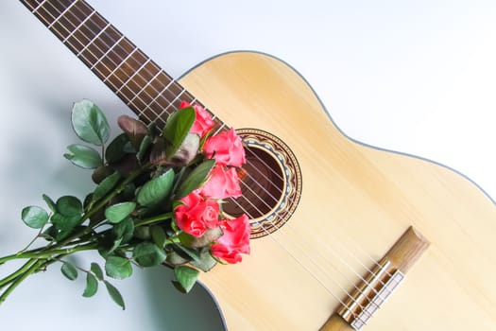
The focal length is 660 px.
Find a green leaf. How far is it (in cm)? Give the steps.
Position in the image: (179, 128)
Endpoints: (167, 156), (188, 107)
Apparent size = √((188 - 167)² + (156 - 107)²) = 53 px
True size ≈ 5.4 cm
Distance from the camera = focal length · true size / apparent size = 660 · 5.4 / 53 = 67.2 cm
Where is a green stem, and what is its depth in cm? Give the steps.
Position in the image: (102, 205)
Endpoints: (50, 247), (149, 163)
Apparent size = √((149 - 50)² + (247 - 163)²) = 130 px
True size ≈ 13.8 cm
Distance from the camera = focal length · true size / apparent size = 660 · 13.8 / 130 = 70.1 cm
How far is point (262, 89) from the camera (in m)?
0.84
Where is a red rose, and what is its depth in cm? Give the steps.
Position in the image: (232, 240)
Endpoints: (223, 259), (245, 215)
Apparent size = √((245 - 223)² + (259 - 215)²) = 49 px
True size ≈ 5.1 cm
Distance from the camera = focal length · true size / apparent size = 660 · 5.1 / 49 = 68.7 cm
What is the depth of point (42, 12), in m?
0.79
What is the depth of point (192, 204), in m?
0.65
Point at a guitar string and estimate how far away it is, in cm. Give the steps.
Position in the image: (292, 200)
Endpoints: (247, 148), (383, 283)
Apparent size = √((383 - 247)² + (283 - 148)²) = 192 px
True size ≈ 24.7 cm
Distance from the camera = focal length · true size / apparent size = 660 · 24.7 / 192 = 84.9 cm
